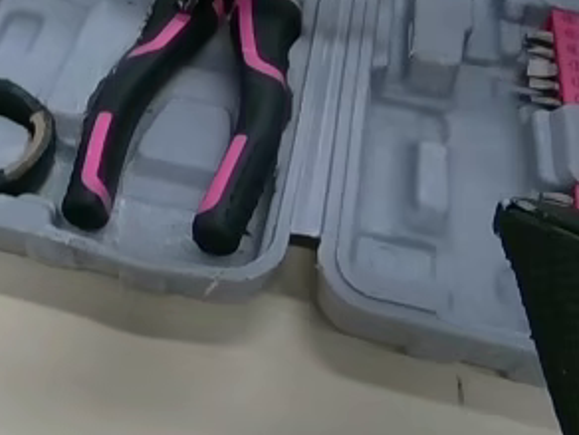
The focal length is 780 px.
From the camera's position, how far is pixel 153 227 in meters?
0.21

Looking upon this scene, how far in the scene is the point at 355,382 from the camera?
19.6 cm

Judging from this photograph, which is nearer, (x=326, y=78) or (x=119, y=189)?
(x=119, y=189)

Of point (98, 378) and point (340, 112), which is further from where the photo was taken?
point (340, 112)

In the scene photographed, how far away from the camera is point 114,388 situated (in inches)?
7.34

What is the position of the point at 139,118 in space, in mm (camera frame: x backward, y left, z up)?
(-222, 44, 28)

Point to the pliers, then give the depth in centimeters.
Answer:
(260, 114), 21.6 centimeters

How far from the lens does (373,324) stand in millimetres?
191

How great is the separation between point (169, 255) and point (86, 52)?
7.5cm

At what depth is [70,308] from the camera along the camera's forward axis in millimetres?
196

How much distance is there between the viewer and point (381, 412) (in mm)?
193

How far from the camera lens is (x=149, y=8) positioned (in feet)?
0.81

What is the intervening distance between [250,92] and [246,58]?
0.048ft

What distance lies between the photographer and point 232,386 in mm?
191

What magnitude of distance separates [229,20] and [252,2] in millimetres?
12

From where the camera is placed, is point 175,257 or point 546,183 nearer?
point 175,257

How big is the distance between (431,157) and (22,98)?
118 mm

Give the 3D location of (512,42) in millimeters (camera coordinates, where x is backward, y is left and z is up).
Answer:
(-263, -72, 57)
